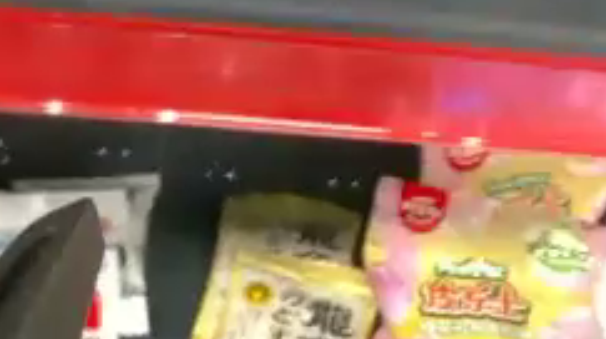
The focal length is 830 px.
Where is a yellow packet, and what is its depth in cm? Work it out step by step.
Location: (482, 270)
Opposite edges: (374, 290), (576, 336)
Span in pixels = √((576 − 374)² + (336 − 290)²) = 207 px
Real span ≈ 15.3 cm
Distance = focal length × real span / span in pixels = 830 × 15.3 / 207 = 61.3 cm
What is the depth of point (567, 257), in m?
0.575
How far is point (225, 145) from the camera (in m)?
0.783
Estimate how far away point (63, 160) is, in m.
0.795
